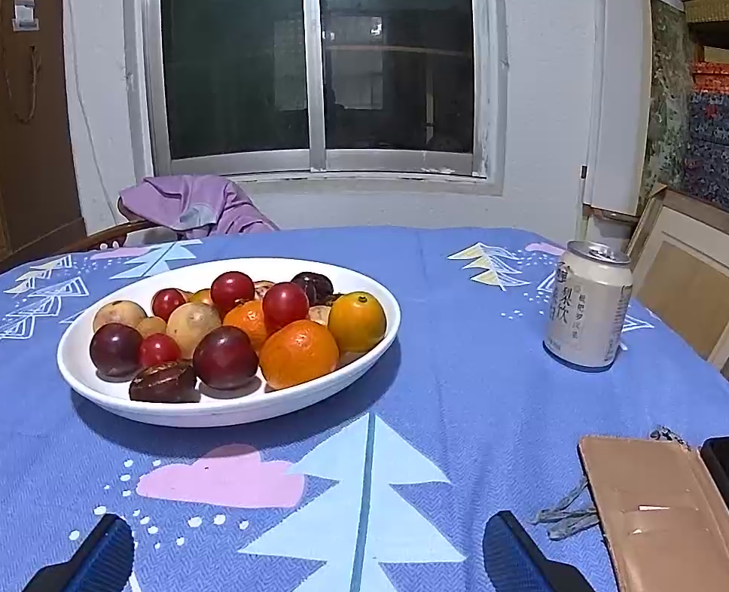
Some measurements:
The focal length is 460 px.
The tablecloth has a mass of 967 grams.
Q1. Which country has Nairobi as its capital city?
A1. Nairobi is the capital city of Kenya.

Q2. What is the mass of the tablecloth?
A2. The mass of the tablecloth is 967 grams.

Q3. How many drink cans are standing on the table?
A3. There is one drink can standing on the table.

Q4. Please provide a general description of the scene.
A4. A table covered with a blue patterned tablecloth holds a white dish of assorted fruit, a beverage can, and a tan folding case. Behind the table, a purple cloth is draped over a chair, and a window with a metal frame is set into a pale wall.

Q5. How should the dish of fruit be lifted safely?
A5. The dish should be held firmly on both sides and kept level so that the fruit does not roll off.

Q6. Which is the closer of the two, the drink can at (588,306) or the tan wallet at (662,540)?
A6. the tan wallet

